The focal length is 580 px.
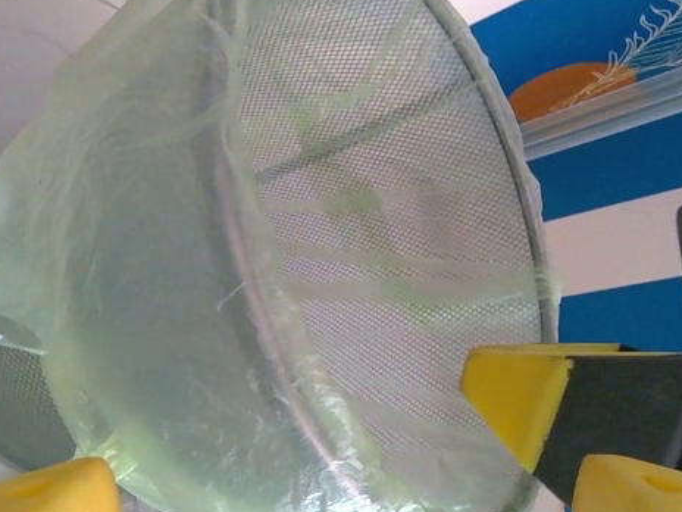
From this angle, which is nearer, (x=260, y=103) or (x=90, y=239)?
(x=90, y=239)

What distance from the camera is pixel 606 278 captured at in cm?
76.2

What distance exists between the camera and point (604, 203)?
779 millimetres

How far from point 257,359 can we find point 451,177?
0.263 metres

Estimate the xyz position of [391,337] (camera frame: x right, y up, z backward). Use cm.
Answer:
(3.3, -5.4, -38.0)

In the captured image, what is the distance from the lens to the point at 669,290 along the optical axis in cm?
71.6

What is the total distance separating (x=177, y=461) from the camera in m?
0.132

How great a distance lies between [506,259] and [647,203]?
49.8 centimetres

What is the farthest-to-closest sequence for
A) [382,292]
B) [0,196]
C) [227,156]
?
[382,292] > [0,196] > [227,156]

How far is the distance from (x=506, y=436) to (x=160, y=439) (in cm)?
9.9

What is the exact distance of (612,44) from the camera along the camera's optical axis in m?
0.666

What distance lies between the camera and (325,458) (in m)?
0.134

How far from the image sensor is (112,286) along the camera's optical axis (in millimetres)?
135

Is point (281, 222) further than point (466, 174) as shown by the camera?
Yes

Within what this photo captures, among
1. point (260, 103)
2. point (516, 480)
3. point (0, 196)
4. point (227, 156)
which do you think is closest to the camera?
point (227, 156)

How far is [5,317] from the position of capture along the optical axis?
0.157 meters

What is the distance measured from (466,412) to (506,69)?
513 mm

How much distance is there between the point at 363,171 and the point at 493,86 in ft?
0.323

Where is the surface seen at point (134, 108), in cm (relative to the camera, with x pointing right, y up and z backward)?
(-5.0, 3.6, -14.1)

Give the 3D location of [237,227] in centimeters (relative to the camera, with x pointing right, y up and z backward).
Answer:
(-2.3, 0.6, -12.9)

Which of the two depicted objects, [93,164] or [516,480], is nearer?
[93,164]

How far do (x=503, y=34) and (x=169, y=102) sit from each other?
579 millimetres

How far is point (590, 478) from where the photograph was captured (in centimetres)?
8.8
